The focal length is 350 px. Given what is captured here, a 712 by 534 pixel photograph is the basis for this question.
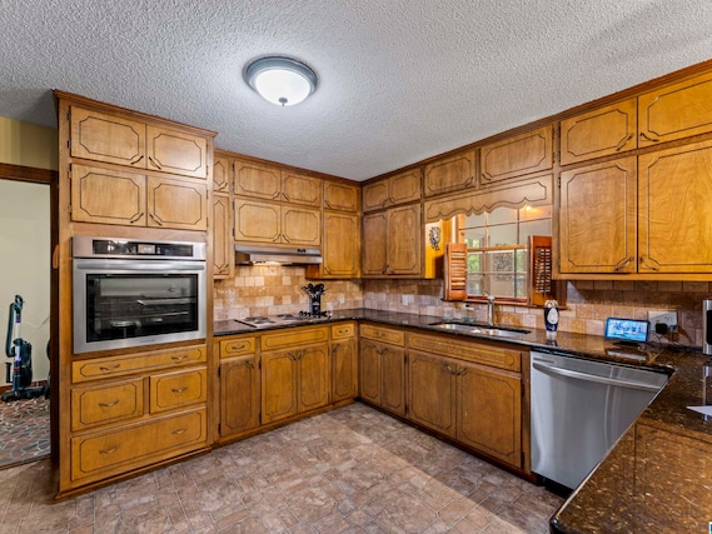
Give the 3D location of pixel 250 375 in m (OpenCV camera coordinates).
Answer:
(-0.91, 0.94, 2.98)

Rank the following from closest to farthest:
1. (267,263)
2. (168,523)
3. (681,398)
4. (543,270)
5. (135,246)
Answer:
(681,398) < (168,523) < (135,246) < (543,270) < (267,263)

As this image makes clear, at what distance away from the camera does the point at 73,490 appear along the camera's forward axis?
6.96ft

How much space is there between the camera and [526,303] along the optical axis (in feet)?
10.1

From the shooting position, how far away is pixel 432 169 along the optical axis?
3.43m

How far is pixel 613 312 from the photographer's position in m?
2.56

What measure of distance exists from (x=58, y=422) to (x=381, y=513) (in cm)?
234

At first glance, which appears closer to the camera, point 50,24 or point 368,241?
point 50,24

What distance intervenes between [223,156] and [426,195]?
1957 mm

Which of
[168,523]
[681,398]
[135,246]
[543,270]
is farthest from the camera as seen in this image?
[543,270]

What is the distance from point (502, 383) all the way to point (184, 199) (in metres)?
2.67

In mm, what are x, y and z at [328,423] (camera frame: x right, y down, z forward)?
(-263, 1448, 3242)

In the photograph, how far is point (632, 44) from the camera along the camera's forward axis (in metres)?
1.78

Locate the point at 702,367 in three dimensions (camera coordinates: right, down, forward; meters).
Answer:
(1.73, 0.50, 1.84)

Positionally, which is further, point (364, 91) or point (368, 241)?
point (368, 241)

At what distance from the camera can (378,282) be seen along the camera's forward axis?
440 cm

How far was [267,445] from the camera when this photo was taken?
283 cm

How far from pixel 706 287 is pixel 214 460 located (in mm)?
3483

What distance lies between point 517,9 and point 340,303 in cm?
336

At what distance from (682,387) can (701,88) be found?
164 centimetres

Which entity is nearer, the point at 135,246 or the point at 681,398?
the point at 681,398

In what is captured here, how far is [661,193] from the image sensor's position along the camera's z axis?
7.04 ft

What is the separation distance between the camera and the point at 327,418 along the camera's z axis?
335 centimetres
